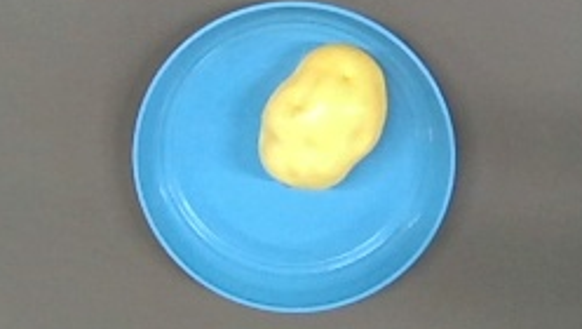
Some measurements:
### how wide would u say the potato at pixel (x=325, y=111) is
I need it in m. Return JSON.
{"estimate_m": 0.092}

### How far does the camera sit from the potato at pixel (x=325, y=111) (m)? Return JSON.
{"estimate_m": 0.525}

